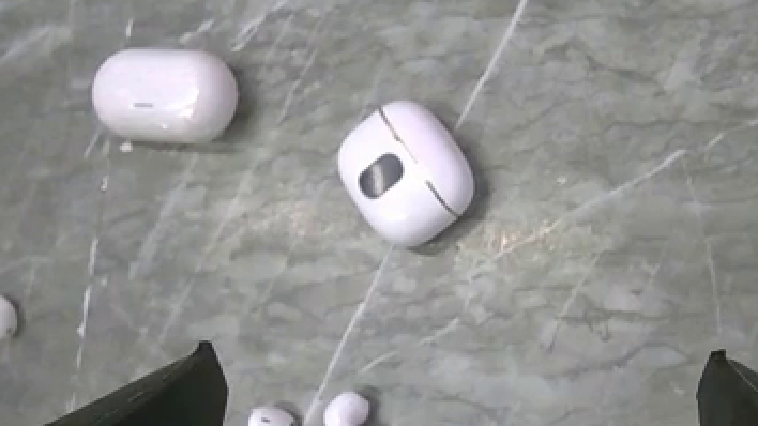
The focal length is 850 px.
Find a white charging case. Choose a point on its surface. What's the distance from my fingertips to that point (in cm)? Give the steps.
Where the fingertips would meet: at (456, 376), depth ≈ 14.9 cm
White charging case: at (401, 168), depth ≈ 31.5 cm
Ahead = object depth - fingertip depth = 31.5 - 14.9 = 16.6 cm
Right of the fingertips ≈ -2.7 cm
Down from the fingertips ≈ -5.7 cm
Straight-line distance = √(ahead² + right² + down²) = √(16.6² + (-2.7)² + (-5.7)²) = 17.8 cm
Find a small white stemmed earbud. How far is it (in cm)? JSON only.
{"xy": [350, 409], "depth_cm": 32.5}
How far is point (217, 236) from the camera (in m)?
0.362
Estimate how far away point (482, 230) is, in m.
0.329
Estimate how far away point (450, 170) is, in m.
0.314
